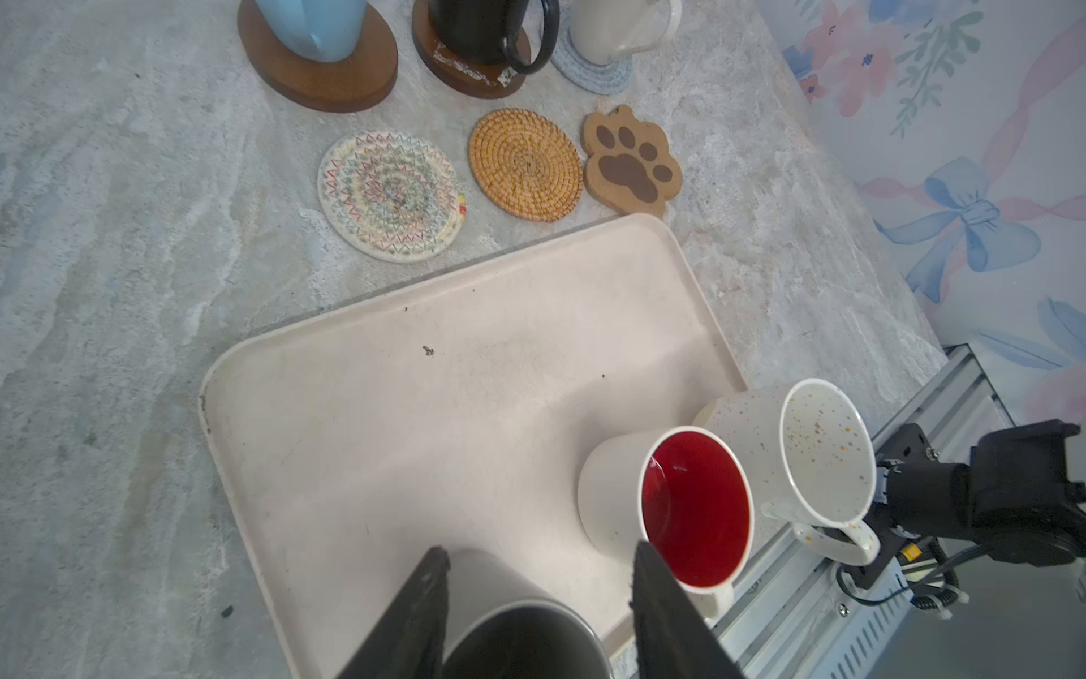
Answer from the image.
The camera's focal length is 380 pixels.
### To pick up the rattan coaster located at (526, 163), how wide is it across?
Options: 51 millimetres | 108 millimetres
108 millimetres

### Could you check which is nearer to the camera, the black mug or the light blue cup?
Options: the light blue cup | the black mug
the light blue cup

